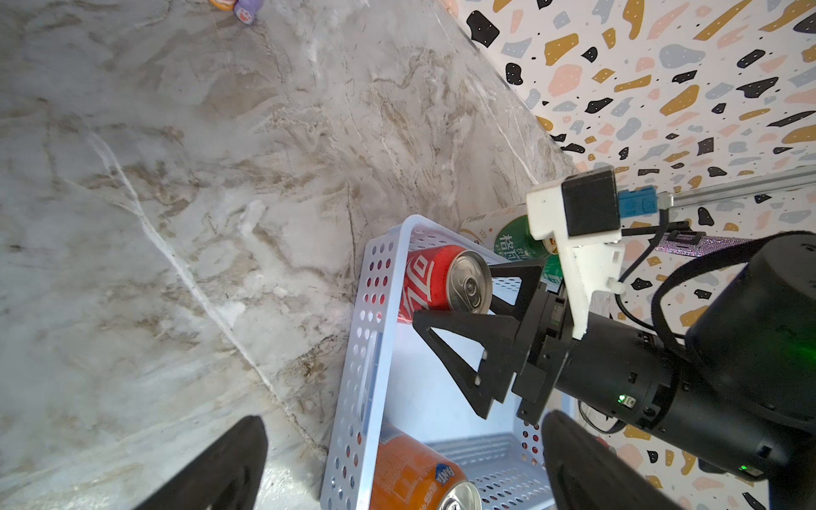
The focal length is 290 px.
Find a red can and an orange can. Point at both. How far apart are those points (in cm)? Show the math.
Red can: pixel (441, 281), depth ≈ 20.9 cm
Orange can: pixel (414, 477), depth ≈ 21.1 cm
Gap in the image plane ≈ 13.6 cm
Depth gap = 21.1 - 20.9 = 0.2 cm
Distance = sqrt(gap in the image plane^2 + depth gap^2) = sqrt(13.6^2 + 0.2^2) = 13.6 cm
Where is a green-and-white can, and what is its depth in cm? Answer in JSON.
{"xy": [512, 238], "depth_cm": 31.9}
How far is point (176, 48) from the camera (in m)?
0.209
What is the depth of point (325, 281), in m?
0.270
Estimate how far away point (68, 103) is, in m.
0.174
